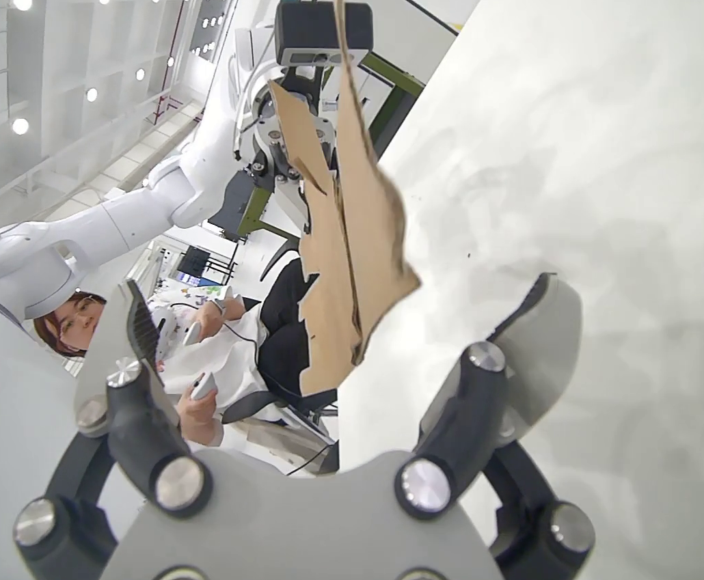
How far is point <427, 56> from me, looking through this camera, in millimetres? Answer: 1215 millimetres
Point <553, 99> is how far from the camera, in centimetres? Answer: 28.3 centimetres
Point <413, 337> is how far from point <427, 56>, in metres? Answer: 1.327 metres
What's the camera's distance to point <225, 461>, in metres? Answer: 0.064 metres
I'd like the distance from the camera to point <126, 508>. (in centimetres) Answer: 35.8 centimetres
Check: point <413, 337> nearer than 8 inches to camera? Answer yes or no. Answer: no
